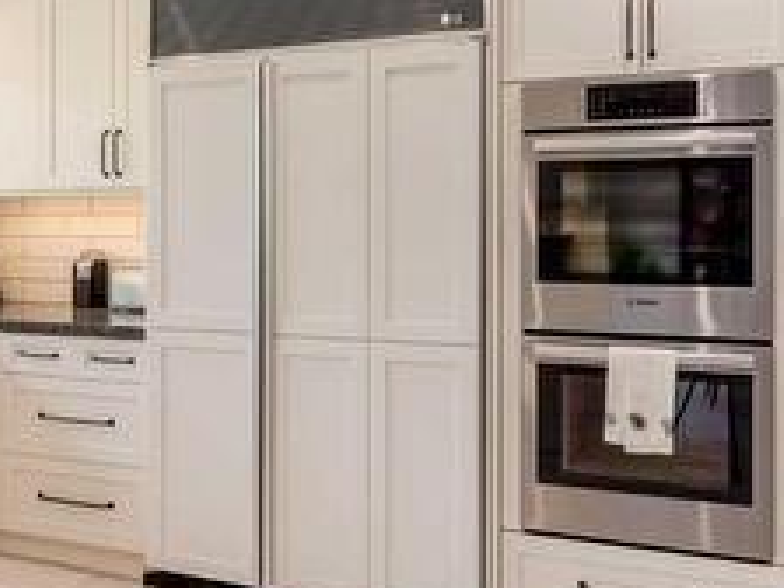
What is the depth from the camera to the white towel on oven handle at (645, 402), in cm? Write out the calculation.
Opposite edges: (640, 347), (640, 455)
Actual size parallel to the image plane ≈ 29.9 cm
Size in pixels = 455 − 347 = 108 px
Focal length ≈ 880 px
Distance from the camera = focal length × actual size ÷ size in pixels = 880 × 29.9 ÷ 108 = 243.6 cm
